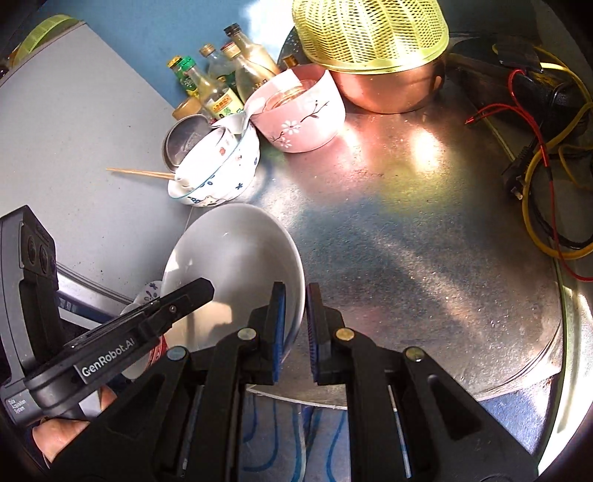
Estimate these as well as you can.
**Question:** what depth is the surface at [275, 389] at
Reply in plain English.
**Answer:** The image puts the surface at [275, 389] at a depth of 21.2 cm.

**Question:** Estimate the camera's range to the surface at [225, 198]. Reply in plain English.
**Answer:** From where the picture was taken, the surface at [225, 198] is about 35.9 cm away.

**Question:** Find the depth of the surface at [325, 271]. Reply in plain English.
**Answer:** The camera sees the surface at [325, 271] at a depth of 25.3 cm.

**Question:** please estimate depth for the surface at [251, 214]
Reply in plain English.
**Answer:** The surface at [251, 214] is at a depth of 13.7 cm.

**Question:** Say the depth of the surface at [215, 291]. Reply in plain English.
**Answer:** From where the picture was taken, the surface at [215, 291] is about 16.3 cm away.

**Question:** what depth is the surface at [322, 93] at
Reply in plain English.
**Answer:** Seen from the camera, the surface at [322, 93] lies at a depth of 27.1 cm.

